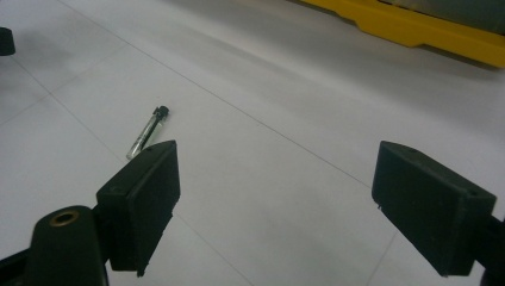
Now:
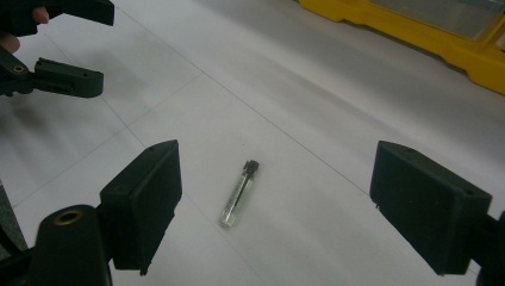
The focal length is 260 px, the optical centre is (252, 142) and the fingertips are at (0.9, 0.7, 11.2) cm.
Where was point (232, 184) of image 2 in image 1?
[142, 126]
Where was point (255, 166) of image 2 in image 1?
[164, 111]
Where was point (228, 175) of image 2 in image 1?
[140, 122]
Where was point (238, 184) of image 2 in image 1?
[146, 126]
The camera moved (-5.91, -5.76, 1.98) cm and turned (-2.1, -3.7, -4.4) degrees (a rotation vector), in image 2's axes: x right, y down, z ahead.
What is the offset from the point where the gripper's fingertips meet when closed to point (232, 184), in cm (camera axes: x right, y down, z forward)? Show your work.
Same point in image 1: (142, 126)
Lens distortion: small
Without the rotation = (142, 126) rotated by (2.1, 3.7, 4.4) degrees = (163, 109)
Parallax in y = 109 - 184 = -75 px
Pixels from centre = 109 - 142 = -33 px
Depth = (focal length · move down - pixels from centre · move ahead) / parallax = (260 · (-5.76) - (-33) · 1.98) / (-75) = (-1497.6 - (-65.34)) / (-75) = -1432.26 / (-75) = 19.1 cm
Right of the camera = (x - centre x) · depth / focal length = (232 - 252) · 19.1 / 260 = -1.5 cm
Down from the camera = (y - centre y) · depth / focal length = (184 - 142) · 19.1 / 260 = 3.1 cm
Offset = (right, down, depth) - fingertips = (-1.5, 3.1, 19.1) - (0.9, 0.7, 11.2) = (-2.4, 2.4, 7.9) cm
Is that point where the fingertips would close? no
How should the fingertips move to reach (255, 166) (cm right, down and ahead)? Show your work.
Same point in image 1: (164, 111)
Lens distortion: small
Without the rotation = (164, 111) rotated by (2.1, 3.7, 4.4) degrees = (185, 96)
Parallax in x = 185 - 255 = -70 px
Pixels from centre = 185 - 252 = -67 px
Depth = (focal length · move right - pixels from centre · move ahead) / parallax = (260 · (-5.91) - (-67) · 1.98) / (-70) = (-1536.6 - (-132.66)) / (-70) = -1403.94 / (-70) = 20.1 cm
Right of the camera = (x - centre x) · depth / focal length = (255 - 252) · 20.1 / 260 = 0.2 cm
Down from the camera = (y - centre y) · depth / focal length = (166 - 142) · 20.1 / 260 = 1.9 cm
Offset = (right, down, depth) - fingertips = (0.2, 1.9, 20.1) - (0.9, 0.7, 11.2) = (-0.7, 1.2, 8.9) cm
Is that point where the fingertips would close? no
